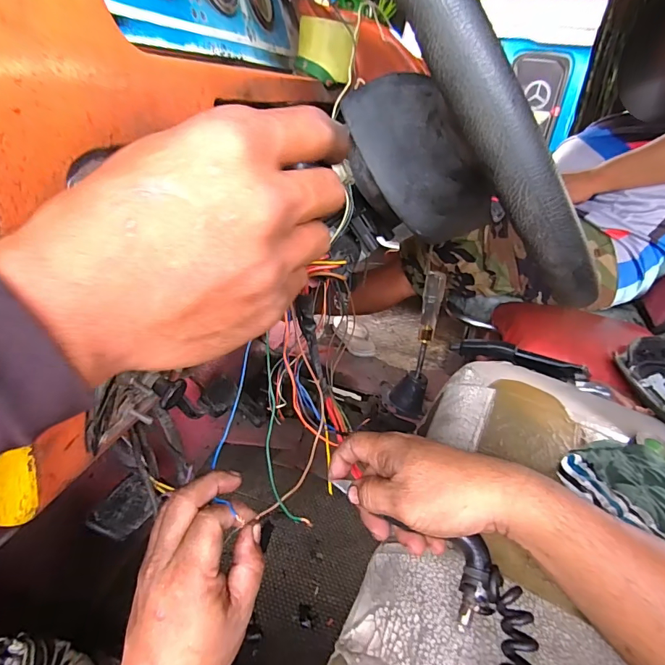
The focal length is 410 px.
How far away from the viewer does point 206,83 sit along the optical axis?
26.0 centimetres

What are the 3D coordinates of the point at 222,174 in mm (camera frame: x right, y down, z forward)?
(-36, -52, 134)

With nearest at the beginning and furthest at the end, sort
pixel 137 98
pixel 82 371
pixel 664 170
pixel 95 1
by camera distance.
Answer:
1. pixel 82 371
2. pixel 95 1
3. pixel 137 98
4. pixel 664 170

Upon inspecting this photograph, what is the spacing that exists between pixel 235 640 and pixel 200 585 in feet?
0.177

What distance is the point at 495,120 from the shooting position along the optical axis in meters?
0.179

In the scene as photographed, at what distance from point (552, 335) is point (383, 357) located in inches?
22.99

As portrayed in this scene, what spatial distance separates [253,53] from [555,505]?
1.475 ft

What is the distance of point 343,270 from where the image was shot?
371 millimetres

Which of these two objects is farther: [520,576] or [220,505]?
[520,576]

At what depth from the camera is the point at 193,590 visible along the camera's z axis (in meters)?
0.266

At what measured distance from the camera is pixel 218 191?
0.135 metres

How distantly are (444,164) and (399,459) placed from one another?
0.211 meters

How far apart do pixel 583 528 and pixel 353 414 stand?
79.3 centimetres

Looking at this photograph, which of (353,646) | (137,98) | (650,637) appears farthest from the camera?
(353,646)

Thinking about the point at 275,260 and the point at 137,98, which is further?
the point at 137,98

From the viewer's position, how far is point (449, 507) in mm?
283

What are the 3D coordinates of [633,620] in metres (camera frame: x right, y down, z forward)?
(0.191, 0.183, 0.259)

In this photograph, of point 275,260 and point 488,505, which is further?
point 488,505

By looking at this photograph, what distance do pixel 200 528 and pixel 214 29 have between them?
38.7 centimetres

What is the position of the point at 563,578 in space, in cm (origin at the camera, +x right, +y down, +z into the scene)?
(15.8, 16.9, 28.0)

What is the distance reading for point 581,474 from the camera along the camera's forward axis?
0.432m

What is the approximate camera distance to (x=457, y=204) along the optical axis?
0.292m

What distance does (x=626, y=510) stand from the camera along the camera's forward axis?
407 mm
